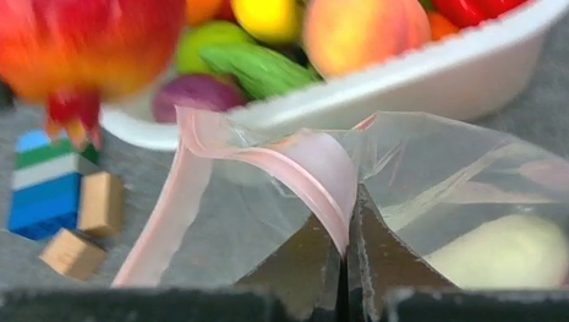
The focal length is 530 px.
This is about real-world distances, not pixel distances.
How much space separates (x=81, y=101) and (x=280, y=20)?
0.924 feet

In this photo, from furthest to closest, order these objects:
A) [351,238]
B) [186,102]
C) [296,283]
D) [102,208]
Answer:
[102,208]
[186,102]
[351,238]
[296,283]

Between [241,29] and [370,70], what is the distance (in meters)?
0.185

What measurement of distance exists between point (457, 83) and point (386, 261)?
26.8 cm

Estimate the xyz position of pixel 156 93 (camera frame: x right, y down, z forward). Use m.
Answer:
(-0.089, -0.048, 0.386)

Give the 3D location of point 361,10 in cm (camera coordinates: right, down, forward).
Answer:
(4.5, -8.8, 30.2)

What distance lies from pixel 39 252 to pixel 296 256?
47.0 centimetres

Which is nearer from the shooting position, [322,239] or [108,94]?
[322,239]

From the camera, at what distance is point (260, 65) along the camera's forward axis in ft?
1.267

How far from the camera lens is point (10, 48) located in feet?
0.493

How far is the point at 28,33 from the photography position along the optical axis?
0.148 metres

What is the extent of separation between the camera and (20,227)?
48.1 centimetres

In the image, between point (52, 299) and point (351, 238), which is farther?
point (351, 238)

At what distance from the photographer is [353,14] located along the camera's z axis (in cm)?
30.4

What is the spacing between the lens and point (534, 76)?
0.417 m

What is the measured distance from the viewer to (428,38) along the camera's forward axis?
0.319 m

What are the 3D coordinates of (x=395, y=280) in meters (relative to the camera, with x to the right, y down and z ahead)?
(0.017, 0.018, 0.080)

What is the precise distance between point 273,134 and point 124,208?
0.236 m

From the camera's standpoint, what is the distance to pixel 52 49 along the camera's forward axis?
15.1cm

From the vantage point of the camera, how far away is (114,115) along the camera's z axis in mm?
341

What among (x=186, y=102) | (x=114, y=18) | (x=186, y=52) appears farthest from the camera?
(x=186, y=52)

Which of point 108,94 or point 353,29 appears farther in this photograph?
point 353,29

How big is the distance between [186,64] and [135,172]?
12.5cm
